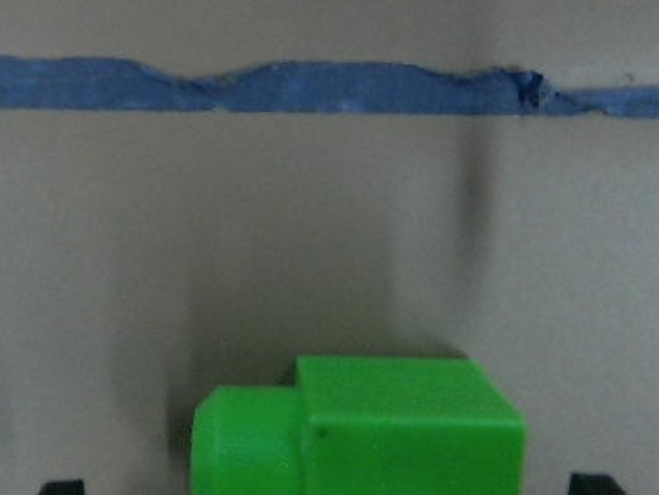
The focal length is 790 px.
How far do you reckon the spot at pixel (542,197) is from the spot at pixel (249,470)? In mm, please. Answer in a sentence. The spot at pixel (542,197) and the spot at pixel (249,470) sit about 80 millimeters from each other.
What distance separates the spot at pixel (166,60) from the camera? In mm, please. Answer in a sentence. Seen from the camera, the spot at pixel (166,60) lies at a depth of 149 millimeters.
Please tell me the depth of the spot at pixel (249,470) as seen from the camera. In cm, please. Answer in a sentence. The camera sees the spot at pixel (249,470) at a depth of 13.6 centimeters.
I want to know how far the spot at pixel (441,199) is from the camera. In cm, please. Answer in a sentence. The estimated depth of the spot at pixel (441,199) from the camera is 16.2 centimeters.
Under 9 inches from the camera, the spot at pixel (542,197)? Yes.
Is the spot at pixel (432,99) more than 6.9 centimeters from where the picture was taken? Yes.
